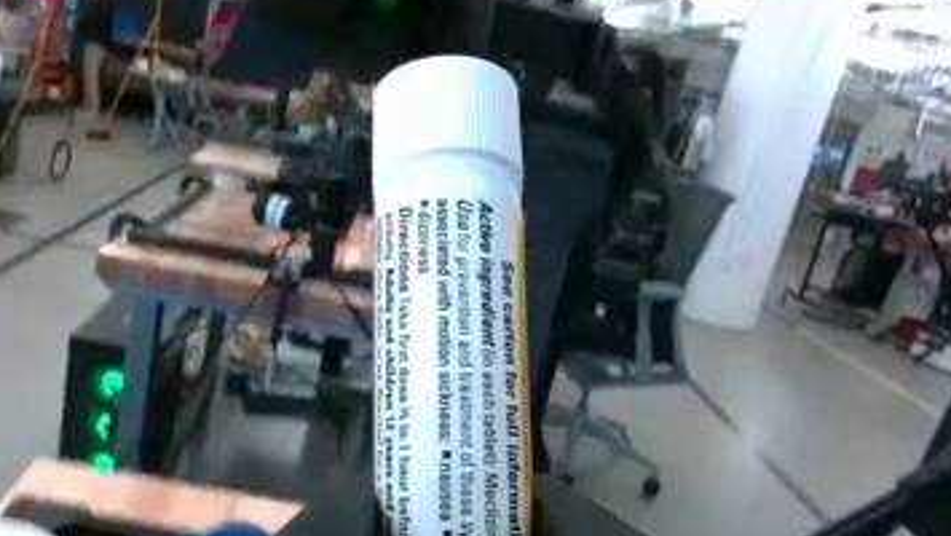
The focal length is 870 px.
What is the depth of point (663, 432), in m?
3.827
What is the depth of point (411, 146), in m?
0.105
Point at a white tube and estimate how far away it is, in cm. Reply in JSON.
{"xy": [451, 462], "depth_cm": 9.7}
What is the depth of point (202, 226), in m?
1.970
